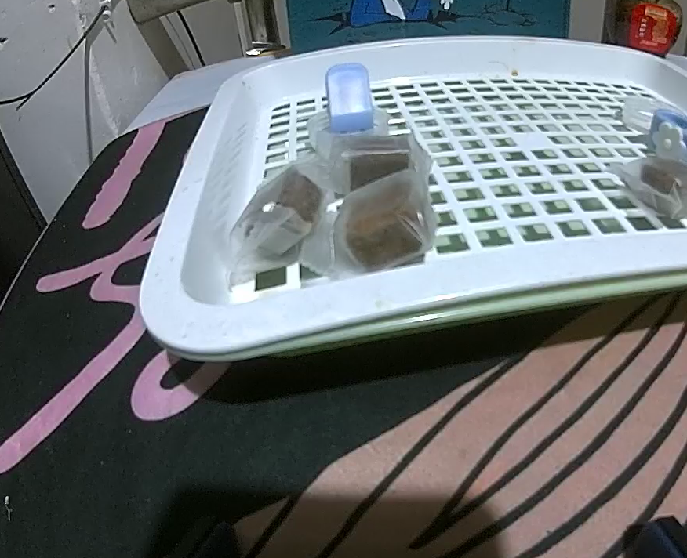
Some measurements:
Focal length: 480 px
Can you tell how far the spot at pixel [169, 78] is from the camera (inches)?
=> 21.9 inches
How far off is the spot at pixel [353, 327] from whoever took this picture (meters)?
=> 0.113 meters
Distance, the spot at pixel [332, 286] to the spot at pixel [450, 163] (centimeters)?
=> 11.9 centimeters
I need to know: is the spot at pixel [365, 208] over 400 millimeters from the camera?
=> no
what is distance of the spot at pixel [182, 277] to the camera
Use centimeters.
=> 13.7 centimeters
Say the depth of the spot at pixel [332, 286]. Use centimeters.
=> 11.9 centimeters
